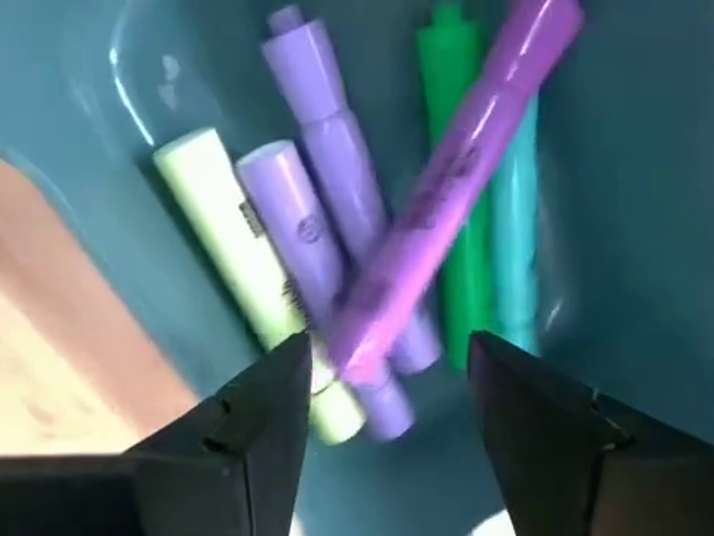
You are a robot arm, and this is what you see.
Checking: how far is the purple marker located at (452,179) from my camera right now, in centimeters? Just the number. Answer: 13.8
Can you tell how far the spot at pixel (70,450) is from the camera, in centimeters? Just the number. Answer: 17.7
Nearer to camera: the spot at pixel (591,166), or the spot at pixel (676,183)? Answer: spot at pixel (676,183)
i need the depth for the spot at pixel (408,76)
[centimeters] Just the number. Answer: 14.7
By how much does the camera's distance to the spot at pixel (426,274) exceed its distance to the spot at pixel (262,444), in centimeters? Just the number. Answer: 7.8
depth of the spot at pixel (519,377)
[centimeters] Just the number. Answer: 8.1
